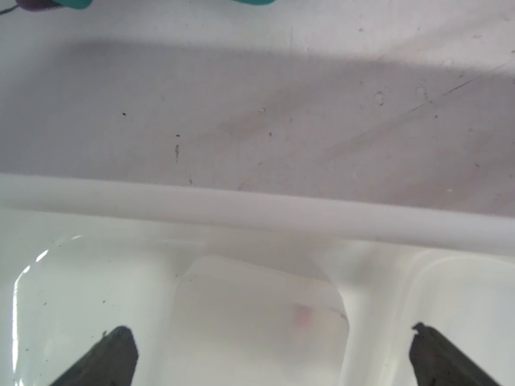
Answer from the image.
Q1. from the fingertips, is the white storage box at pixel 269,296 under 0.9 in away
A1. no

